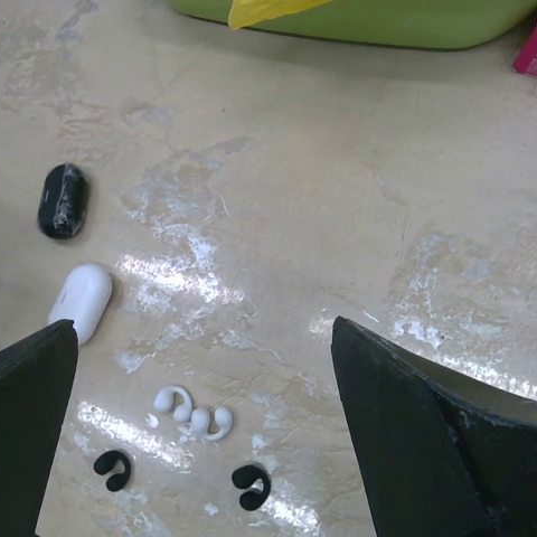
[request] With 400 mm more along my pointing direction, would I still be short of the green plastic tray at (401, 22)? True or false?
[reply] False
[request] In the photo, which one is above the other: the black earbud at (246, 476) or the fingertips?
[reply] The fingertips appear above the black earbud at (246, 476) in the photo.
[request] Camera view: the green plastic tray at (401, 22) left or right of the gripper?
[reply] I'm going with right.
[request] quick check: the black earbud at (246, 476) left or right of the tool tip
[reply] Should be right.
